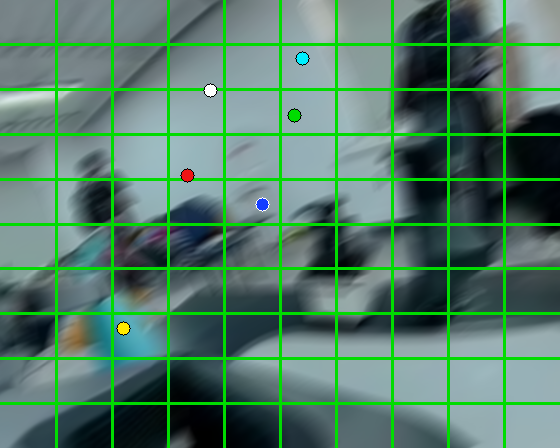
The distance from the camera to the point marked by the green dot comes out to 2.69 m.
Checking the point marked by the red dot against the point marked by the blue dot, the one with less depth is the point marked by the blue dot.
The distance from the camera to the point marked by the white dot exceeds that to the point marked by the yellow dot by 2.60 m.
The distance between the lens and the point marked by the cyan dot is 2.46 m.
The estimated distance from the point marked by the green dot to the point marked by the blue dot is 1.00 m.
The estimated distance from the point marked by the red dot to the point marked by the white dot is 1.15 m.
